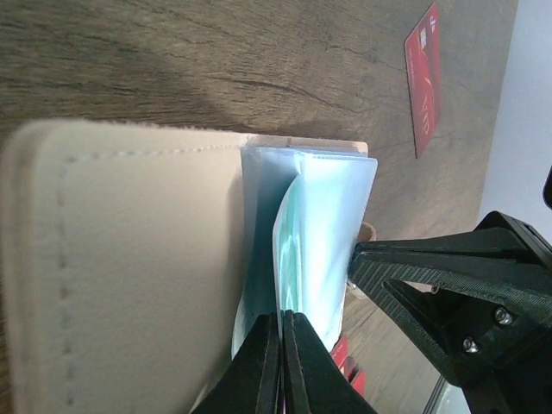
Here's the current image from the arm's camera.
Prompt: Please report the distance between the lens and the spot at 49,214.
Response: From the viewpoint of this photo, the spot at 49,214 is 2.4 in away.

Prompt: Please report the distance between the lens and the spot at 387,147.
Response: From the viewpoint of this photo, the spot at 387,147 is 7.7 in away.

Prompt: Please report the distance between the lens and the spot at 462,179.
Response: From the viewpoint of this photo, the spot at 462,179 is 15.1 in away.

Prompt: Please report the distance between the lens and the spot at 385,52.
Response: From the viewpoint of this photo, the spot at 385,52 is 6.7 in away.

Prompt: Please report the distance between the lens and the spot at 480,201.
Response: From the viewpoint of this photo, the spot at 480,201 is 20.8 in away.

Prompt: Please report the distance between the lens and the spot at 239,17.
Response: From the viewpoint of this photo, the spot at 239,17 is 3.7 in away.

